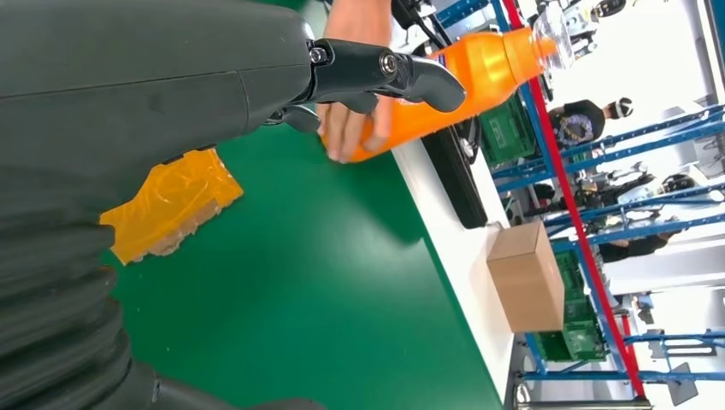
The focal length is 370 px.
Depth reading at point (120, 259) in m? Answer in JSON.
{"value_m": 0.24}
